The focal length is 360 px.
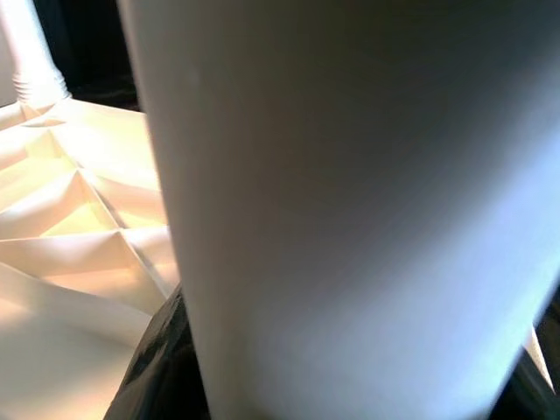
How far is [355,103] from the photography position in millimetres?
42

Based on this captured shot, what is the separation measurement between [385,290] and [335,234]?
12 mm

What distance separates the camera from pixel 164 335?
64 mm

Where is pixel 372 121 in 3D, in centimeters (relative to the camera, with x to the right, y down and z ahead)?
(1.1, -1.0, 4.3)

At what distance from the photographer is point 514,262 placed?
5.2 centimetres

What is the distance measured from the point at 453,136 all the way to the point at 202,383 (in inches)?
2.28

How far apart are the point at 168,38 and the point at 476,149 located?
0.132 feet

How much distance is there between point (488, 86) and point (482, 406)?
54 mm

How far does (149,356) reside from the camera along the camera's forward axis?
62mm

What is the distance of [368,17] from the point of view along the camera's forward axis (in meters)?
0.039

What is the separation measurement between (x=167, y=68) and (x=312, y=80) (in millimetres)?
19

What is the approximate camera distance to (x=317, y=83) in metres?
0.042

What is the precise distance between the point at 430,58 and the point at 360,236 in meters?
0.023

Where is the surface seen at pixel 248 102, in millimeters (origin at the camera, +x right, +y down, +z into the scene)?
(-4, -13, 44)

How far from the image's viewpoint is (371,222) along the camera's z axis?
0.047m

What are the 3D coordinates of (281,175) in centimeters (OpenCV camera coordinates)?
(0.0, -0.4, 4.6)

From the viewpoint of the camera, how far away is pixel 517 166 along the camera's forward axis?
46mm

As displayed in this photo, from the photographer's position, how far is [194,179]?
5.1 centimetres
